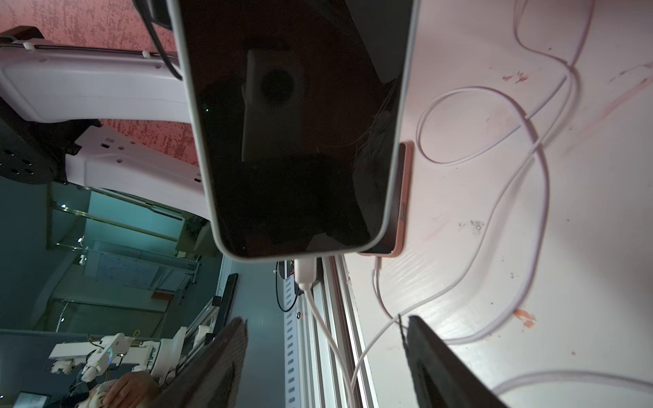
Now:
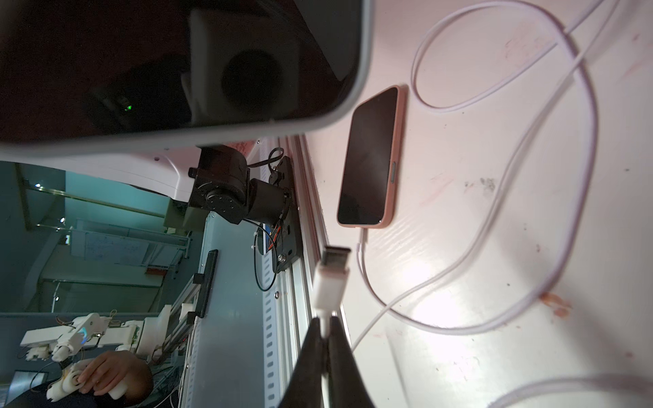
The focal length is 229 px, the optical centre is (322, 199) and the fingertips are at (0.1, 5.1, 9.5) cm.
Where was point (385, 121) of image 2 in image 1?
[396, 170]
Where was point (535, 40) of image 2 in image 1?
[506, 120]
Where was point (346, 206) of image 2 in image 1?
[365, 238]
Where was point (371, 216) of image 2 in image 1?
[384, 246]
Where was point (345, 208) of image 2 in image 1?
[364, 240]
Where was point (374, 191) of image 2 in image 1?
[387, 225]
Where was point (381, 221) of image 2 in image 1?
[393, 251]
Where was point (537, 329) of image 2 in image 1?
[512, 337]
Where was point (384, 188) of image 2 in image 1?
[395, 224]
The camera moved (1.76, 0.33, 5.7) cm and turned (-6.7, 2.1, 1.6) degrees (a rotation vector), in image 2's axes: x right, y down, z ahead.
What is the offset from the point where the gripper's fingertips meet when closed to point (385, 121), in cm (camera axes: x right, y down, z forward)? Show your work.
Same point in image 1: (396, 170)
Lens distortion: small, but non-square pixels can throw off triangulation
Estimated depth ≈ 24.8 cm
Right of the camera ≈ 6.8 cm
Down from the camera ≈ -7.9 cm
From the fingertips = (right, down, depth) − fingertips = (6.8, -7.9, 24.8) − (0.1, 5.1, 9.5) = (6.7, -13.0, 15.3) cm
If I closed now, would that point be between the fingertips? no
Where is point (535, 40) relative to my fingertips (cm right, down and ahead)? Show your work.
Same point in image 1: (506, 120)
Lens distortion: small
With the camera's turn undone = (506, 120) rotated by (6.7, -2.1, -1.6) degrees = (499, 86)
Parallax in y = 86 − 40 = 46 px
Pixels from centre = 86 − 199 = -113 px
Depth = (focal length × move down − pixels from centre × move ahead) / parallax = (229 × 0.33 − (-113) × 5.7) / 46 = (75.57 − (-644.1)) / 46 = 719.67 / 46 = 15.6 cm
Right of the camera ≈ 14.6 cm
Down from the camera ≈ -10.1 cm
From the fingertips = (right, down, depth) − fingertips = (14.6, -10.1, 15.6) − (0.1, 5.1, 9.5) = (14.5, -15.2, 6.1) cm
If I closed now, would that point be between the fingertips? no
